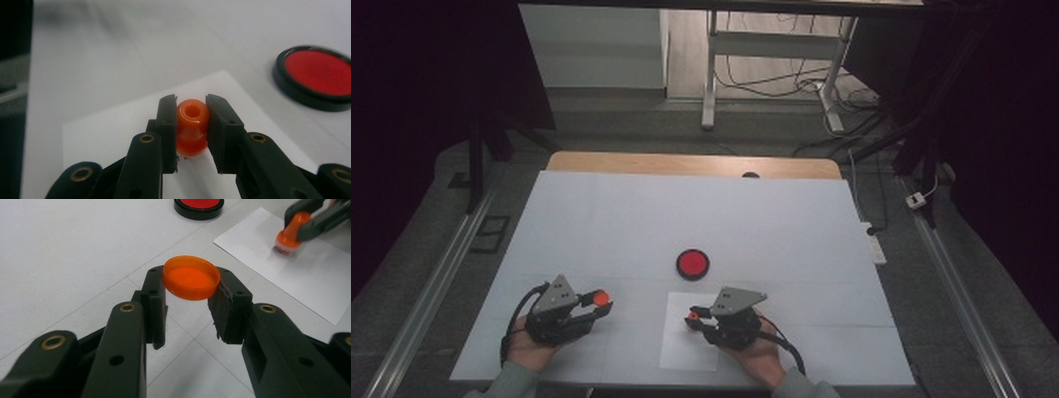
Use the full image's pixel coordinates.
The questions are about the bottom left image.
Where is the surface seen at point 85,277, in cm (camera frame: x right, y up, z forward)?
(-8.8, 2.1, 17.7)

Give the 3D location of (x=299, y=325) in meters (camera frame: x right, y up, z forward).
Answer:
(0.110, -0.024, 0.157)

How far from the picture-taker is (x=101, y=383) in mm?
44

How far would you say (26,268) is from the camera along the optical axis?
0.179 m

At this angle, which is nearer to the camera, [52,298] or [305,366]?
[305,366]

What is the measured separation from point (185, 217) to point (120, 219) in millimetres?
84

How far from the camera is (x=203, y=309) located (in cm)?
16.2

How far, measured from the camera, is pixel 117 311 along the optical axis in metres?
0.073

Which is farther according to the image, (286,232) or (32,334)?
(286,232)

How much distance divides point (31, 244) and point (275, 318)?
246 mm

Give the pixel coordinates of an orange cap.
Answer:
(191, 277)

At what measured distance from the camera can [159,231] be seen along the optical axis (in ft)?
0.721

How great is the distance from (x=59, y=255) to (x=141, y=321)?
17.5 cm

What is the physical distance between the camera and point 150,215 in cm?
23.7

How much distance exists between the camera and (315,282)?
18.4 centimetres

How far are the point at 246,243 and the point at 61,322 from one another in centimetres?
20.9

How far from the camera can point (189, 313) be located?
0.525 feet

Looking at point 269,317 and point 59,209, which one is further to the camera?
point 59,209
